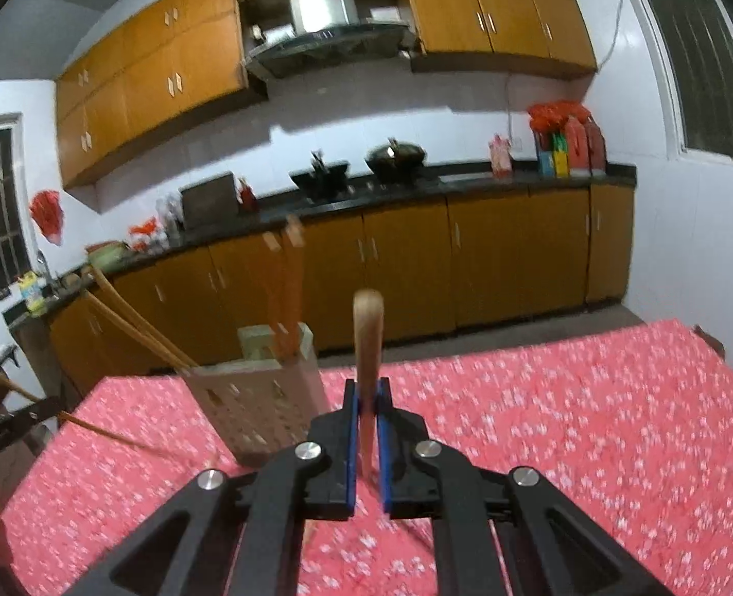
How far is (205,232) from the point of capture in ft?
4.946

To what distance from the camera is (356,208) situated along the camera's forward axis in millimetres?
1339

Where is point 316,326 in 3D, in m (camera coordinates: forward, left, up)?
(1.560, 0.250, -0.143)

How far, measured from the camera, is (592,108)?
53.59 inches

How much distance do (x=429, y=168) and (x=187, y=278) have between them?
4.920 feet

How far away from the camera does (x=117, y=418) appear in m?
0.399

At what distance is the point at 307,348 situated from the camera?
27.1cm

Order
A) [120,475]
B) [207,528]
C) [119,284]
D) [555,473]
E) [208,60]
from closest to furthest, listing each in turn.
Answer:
[207,528] < [555,473] < [120,475] < [208,60] < [119,284]

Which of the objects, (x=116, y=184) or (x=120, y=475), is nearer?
(x=120, y=475)

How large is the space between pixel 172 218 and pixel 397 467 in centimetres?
222.0

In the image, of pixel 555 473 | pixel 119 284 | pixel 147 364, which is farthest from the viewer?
pixel 147 364

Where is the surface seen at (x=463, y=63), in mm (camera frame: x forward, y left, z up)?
(1392, -554, 1358)

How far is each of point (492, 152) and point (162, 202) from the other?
2.128 metres

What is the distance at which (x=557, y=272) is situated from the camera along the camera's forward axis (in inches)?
56.66

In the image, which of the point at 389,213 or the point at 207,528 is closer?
the point at 207,528

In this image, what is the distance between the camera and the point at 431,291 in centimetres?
149.1

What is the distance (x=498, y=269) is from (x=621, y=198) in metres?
0.888

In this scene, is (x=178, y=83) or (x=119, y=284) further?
(x=119, y=284)

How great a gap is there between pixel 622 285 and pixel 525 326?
73.9 cm

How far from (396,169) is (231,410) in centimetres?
145.2

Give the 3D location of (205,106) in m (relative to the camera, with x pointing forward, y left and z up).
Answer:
(1.354, 0.891, 1.071)

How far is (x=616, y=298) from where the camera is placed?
1.533 metres

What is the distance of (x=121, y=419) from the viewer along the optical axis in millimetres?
398
